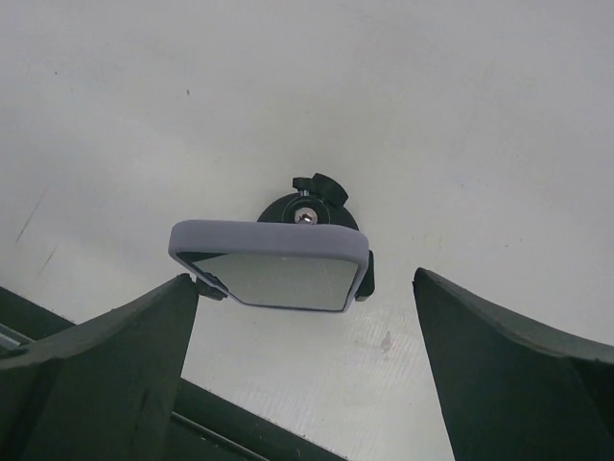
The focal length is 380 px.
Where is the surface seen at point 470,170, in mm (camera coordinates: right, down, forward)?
(176, -71, 404)

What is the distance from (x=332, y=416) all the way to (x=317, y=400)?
2.1 cm

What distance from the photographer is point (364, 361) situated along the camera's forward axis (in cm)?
36.9

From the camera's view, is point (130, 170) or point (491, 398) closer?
point (491, 398)

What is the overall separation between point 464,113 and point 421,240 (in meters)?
0.154

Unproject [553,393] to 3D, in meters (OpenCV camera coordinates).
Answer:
(0.043, 0.028, 0.065)

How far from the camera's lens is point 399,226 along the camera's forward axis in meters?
0.393

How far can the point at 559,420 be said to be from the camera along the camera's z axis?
64 millimetres

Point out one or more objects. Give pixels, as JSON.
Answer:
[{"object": "black phone stand", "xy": [309, 204]}]

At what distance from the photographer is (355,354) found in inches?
14.58

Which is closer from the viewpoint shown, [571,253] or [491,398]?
[491,398]

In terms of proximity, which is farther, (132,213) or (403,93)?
(403,93)

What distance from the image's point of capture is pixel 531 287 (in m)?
0.383

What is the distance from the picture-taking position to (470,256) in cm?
38.8

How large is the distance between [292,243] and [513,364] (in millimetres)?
86

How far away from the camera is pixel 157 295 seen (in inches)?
4.63

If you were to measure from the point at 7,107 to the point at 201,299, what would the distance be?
0.309 metres

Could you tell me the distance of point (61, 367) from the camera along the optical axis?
0.227ft
